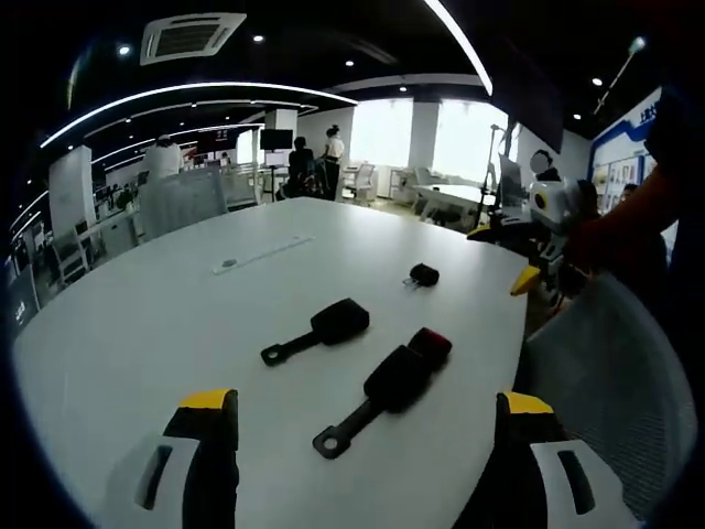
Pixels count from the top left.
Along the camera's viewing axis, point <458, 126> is 325 centimeters out.
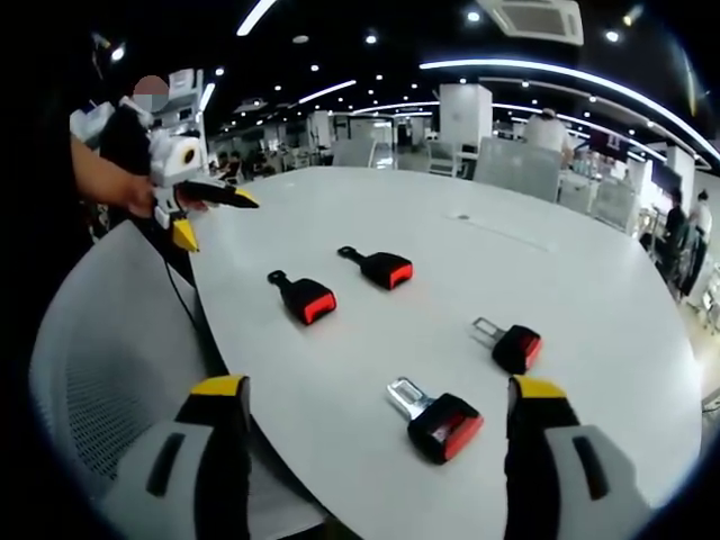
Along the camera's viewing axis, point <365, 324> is 28 centimeters out.
